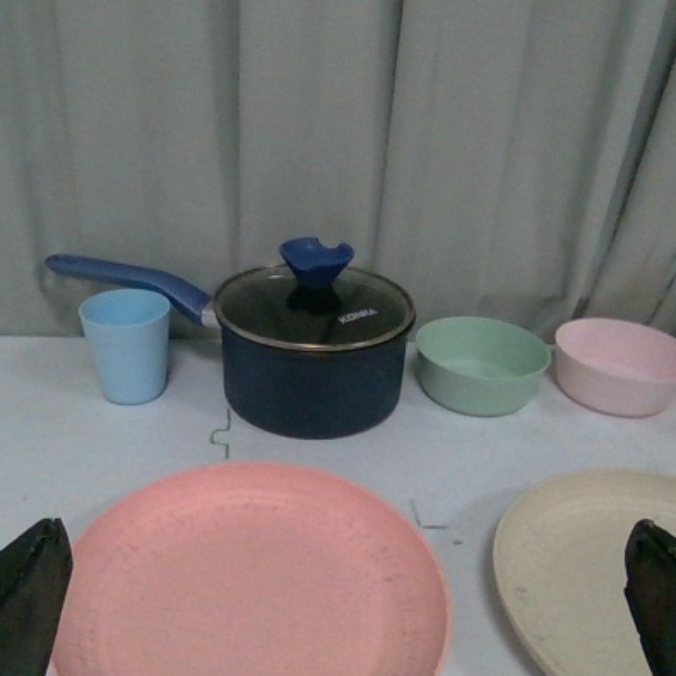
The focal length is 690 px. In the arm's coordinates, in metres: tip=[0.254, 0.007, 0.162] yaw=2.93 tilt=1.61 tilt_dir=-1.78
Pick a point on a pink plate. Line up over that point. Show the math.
Pink plate: pixel (247, 620)
Where the gripper would land: below the picture
Gap right in the picture ≈ -0.014 m
Gap up in the picture ≈ 0.214 m
Picture right, in the arm's axes = (cos(yaw), sin(yaw)) = (cos(2.93), sin(2.93)) = (-0.978, 0.210)
Picture up, in the arm's axes = (-sin(yaw), cos(yaw)) = (-0.210, -0.978)
Move = gap right × picture right + gap up × picture up = -0.014 × (-0.978, 0.210) + 0.214 × (-0.210, -0.978) = (-0.031, -0.212) m
Target = tip + move = (0.254, 0.007) + (-0.031, -0.212) = (0.223, -0.205) m
Length of the move = √((-0.031)² + (-0.212)²) = 0.214 m
Lined up already (within 0.02 m)? 0.214 ≥ 0.02, so no
